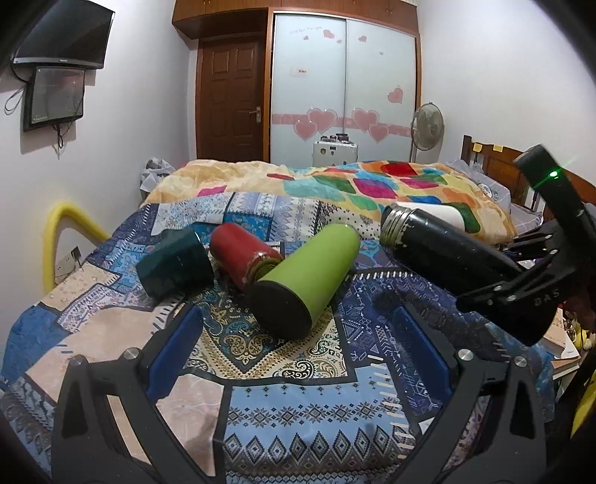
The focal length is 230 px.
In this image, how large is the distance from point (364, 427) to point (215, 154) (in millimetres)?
2910

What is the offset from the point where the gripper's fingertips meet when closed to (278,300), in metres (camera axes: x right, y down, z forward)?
(-0.016, 0.015, 0.051)

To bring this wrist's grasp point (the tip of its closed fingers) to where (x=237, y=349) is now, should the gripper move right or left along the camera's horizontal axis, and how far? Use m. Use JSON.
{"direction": "left", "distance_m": 0.055}

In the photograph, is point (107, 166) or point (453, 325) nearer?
point (453, 325)

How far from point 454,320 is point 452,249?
104mm

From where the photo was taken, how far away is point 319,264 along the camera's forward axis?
0.220 meters

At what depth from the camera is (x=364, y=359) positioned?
6.98 inches

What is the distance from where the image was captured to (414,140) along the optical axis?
1.534 metres

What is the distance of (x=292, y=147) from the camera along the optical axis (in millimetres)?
2039

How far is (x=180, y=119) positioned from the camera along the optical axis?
6.825 feet

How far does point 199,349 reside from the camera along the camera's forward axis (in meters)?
0.173

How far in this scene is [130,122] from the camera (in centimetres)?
118.8

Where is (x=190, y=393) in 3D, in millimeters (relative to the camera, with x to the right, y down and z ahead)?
(-84, 119, 134)

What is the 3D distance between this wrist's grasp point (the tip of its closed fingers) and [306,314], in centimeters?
5.2

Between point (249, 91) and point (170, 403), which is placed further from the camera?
point (249, 91)

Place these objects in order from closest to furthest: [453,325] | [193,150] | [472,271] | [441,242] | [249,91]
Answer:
1. [472,271]
2. [441,242]
3. [453,325]
4. [249,91]
5. [193,150]

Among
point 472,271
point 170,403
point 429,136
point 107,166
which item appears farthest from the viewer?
point 429,136

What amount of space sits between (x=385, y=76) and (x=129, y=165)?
2379 millimetres

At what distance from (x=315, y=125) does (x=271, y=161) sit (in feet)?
1.769

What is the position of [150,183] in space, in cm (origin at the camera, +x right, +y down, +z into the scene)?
(-109.8, -41.8, 141.0)

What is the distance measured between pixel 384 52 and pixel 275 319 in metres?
2.513

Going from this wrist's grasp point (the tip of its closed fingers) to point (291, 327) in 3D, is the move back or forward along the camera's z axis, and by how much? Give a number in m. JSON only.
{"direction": "forward", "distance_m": 0.057}

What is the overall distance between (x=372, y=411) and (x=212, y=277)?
22.5 centimetres

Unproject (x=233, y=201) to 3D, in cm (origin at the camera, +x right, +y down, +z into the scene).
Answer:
(-16.7, -9.9, 56.6)

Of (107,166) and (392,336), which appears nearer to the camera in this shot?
(392,336)

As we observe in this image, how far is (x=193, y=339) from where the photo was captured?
9.1 centimetres

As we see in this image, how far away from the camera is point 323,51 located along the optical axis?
1.591m
